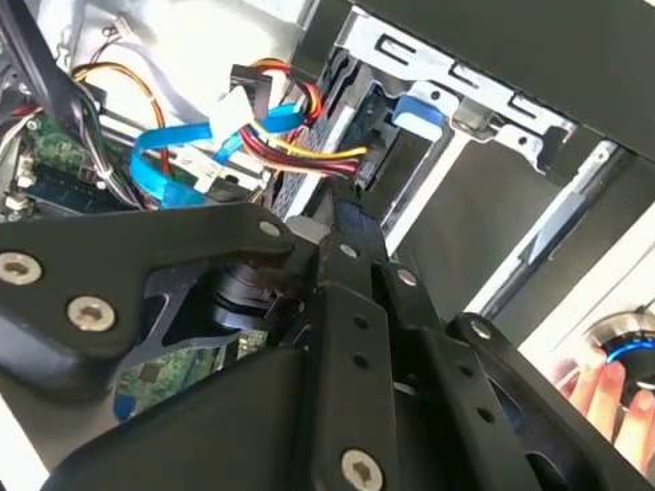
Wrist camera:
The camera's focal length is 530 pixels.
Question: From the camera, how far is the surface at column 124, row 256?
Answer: around 8.2 cm

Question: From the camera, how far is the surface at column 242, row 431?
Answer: around 6.9 cm

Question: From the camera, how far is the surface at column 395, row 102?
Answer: around 18.4 cm

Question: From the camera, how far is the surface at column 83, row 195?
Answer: around 32.9 cm

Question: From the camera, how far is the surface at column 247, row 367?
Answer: around 7.9 cm

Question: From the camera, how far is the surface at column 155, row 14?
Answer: around 30.0 cm

